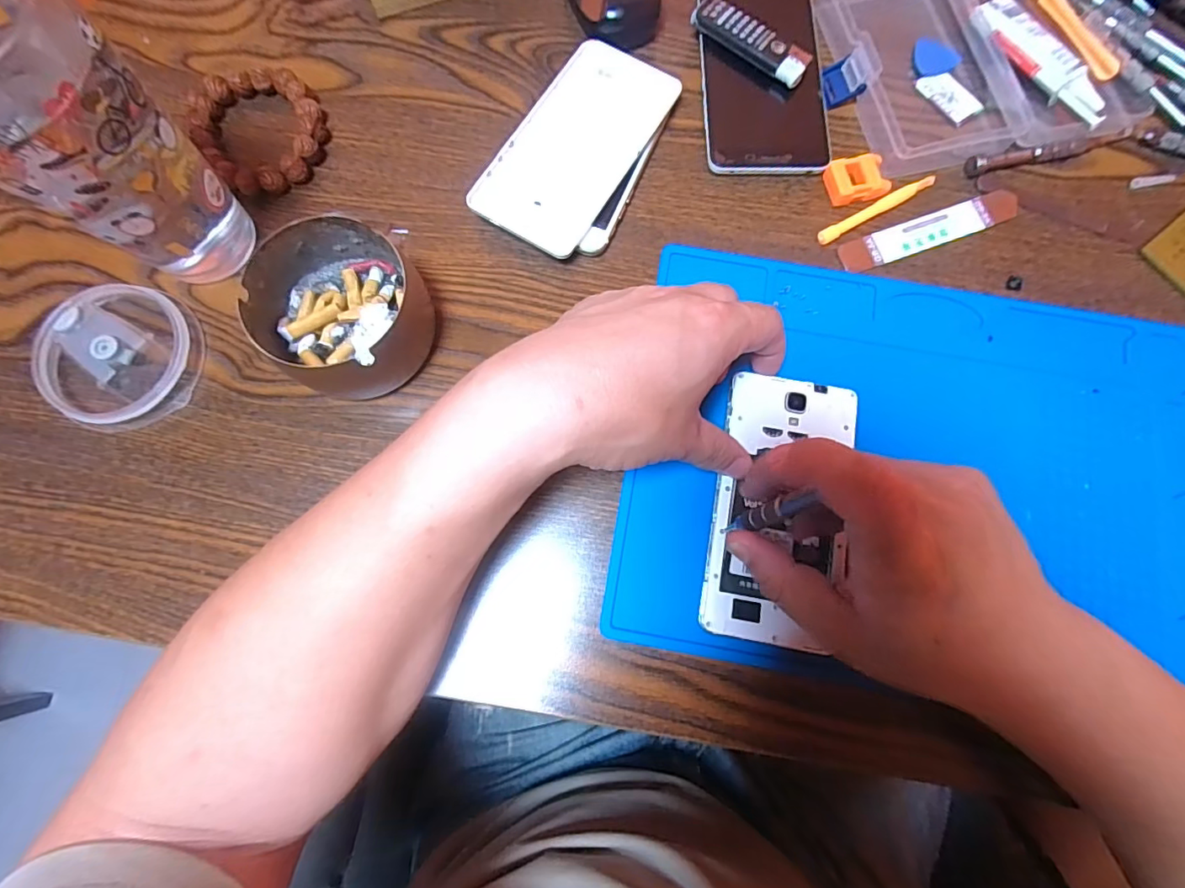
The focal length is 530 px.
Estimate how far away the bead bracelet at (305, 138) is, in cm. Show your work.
Edge pixels: (188, 132), (331, 132)
Actual span ≈ 9.0 cm
Span in the image = 331 - 188 = 143 px
Distance from the camera = focal length · actual span / span in the image = 530 · 9.0 / 143 = 33.4 cm
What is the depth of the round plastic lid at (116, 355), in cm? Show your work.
Edge pixels: (30, 354), (204, 353)
Actual span ≈ 9.7 cm
Span in the image = √((204 - 30)² + (354 - 353)²) = 174 px
Distance from the camera = focal length · actual span / span in the image = 530 · 9.7 / 174 = 29.5 cm
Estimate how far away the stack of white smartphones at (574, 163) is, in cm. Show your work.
Edge pixels: (637, 58), (511, 234)
Actual span ≈ 13.5 cm
Span in the image = √((637 - 511)² + (234 - 58)²) = 216 px
Distance from the camera = focal length · actual span / span in the image = 530 · 13.5 / 216 = 33.1 cm
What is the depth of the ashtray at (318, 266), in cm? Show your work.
Edge pixels: (238, 306), (434, 307)
Actual span ≈ 10.7 cm
Span in the image = √((434 - 238)² + (307 - 306)²) = 196 px
Distance from the camera = focal length · actual span / span in the image = 530 · 10.7 / 196 = 28.9 cm
